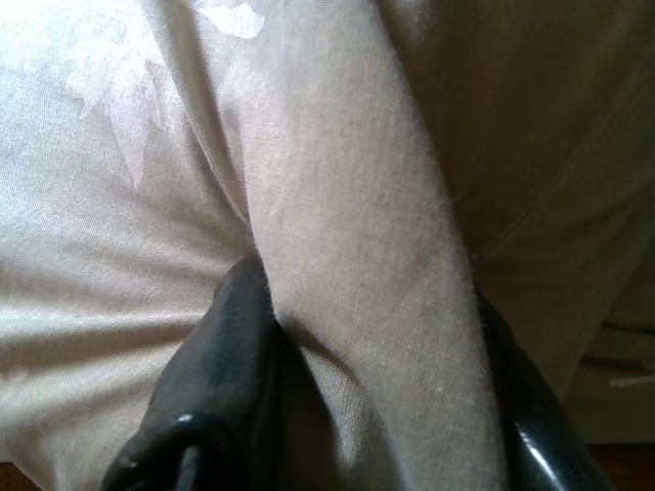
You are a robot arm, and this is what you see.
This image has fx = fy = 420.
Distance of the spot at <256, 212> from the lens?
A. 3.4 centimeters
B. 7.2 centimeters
B
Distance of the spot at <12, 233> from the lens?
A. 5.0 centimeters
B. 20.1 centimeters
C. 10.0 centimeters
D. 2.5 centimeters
C
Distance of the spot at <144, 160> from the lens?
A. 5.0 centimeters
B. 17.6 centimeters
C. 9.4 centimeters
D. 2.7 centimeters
C
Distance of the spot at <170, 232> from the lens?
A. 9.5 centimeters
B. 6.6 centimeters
A
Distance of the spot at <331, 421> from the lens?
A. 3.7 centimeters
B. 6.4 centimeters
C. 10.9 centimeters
B
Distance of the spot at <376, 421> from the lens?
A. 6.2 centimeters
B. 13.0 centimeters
A
